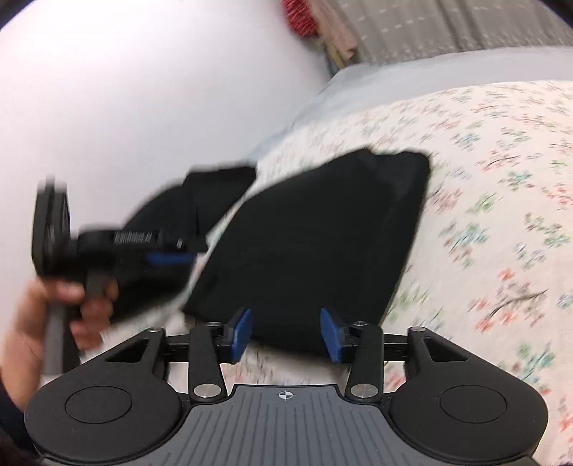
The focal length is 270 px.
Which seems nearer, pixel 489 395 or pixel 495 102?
pixel 489 395

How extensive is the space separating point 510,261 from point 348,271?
0.488 feet

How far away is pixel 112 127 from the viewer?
1.002 meters

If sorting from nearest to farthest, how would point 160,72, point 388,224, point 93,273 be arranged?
1. point 93,273
2. point 388,224
3. point 160,72

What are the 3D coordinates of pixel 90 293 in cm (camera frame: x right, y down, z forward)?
(-18.9, 4.3, 20.1)

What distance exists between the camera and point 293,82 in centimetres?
181.3

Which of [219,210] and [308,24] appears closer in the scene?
[219,210]

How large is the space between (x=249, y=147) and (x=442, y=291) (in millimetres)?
1595

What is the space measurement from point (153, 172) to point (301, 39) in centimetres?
180.7

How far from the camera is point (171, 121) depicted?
1.218 meters

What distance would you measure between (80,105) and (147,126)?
1.310 ft

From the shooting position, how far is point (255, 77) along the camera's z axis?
1.572 metres

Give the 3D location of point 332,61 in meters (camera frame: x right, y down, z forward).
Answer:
(0.399, -1.686, 1.963)

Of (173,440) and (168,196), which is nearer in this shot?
(173,440)

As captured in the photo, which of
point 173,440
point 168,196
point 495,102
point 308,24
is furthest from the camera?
point 308,24

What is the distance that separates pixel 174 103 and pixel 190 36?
53.2cm

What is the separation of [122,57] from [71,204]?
2.738 feet

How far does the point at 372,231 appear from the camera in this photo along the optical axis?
26.5 centimetres

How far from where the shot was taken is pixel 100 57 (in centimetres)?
86.4

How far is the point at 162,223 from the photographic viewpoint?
483 millimetres

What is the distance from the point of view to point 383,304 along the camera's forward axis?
20.1 centimetres

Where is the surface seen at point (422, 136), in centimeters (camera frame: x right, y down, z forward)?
(22.1, -18.2, 37.1)

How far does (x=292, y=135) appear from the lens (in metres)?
0.758
